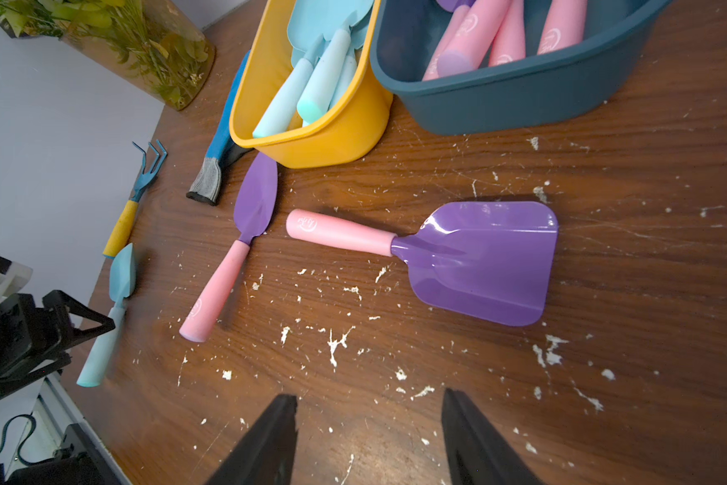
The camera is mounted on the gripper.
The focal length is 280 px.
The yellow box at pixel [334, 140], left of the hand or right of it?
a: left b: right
a: left
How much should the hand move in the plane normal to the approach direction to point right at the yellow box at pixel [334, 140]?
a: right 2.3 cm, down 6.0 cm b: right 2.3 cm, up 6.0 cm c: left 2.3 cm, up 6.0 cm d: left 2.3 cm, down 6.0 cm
c: left 2.3 cm, up 6.0 cm
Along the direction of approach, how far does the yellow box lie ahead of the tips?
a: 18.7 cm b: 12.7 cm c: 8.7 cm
a: 18.7 cm
